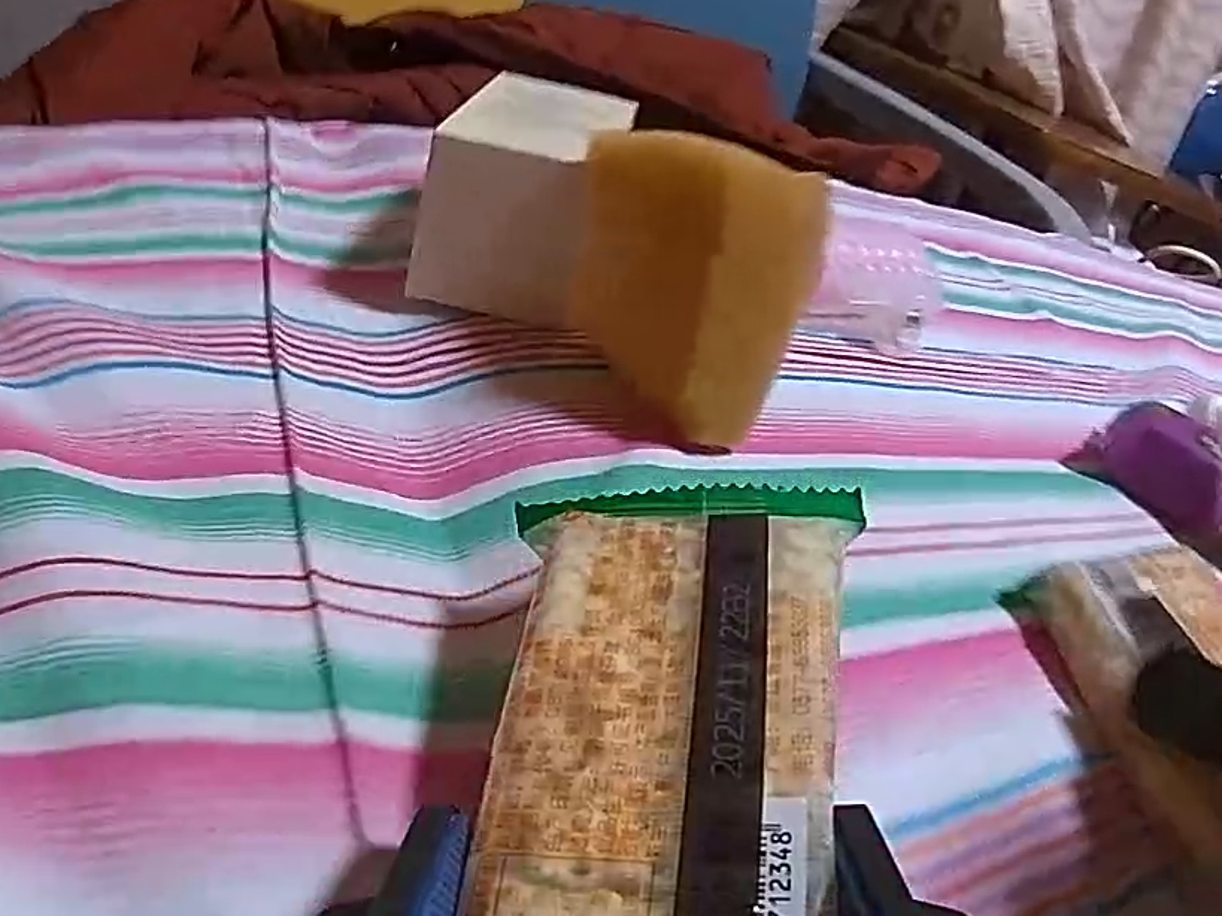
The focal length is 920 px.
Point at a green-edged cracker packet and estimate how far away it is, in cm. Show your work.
Position in the image: (661, 672)
Edges: (481, 800), (833, 811)
Apparent size = sqrt((833 - 481)**2 + (811 - 800)**2) = 352 px
Actual size ~ 4.1 cm
Distance = focal length * actual size / apparent size = 920 * 4.1 / 352 = 10.7 cm
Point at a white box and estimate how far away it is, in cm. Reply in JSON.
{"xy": [511, 196], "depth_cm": 22.3}
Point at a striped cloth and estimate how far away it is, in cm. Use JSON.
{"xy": [63, 584], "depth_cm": 14.1}
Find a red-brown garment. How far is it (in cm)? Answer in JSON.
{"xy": [394, 54], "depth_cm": 48.0}
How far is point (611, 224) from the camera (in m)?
0.20
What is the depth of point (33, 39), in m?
0.60
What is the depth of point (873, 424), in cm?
26.2
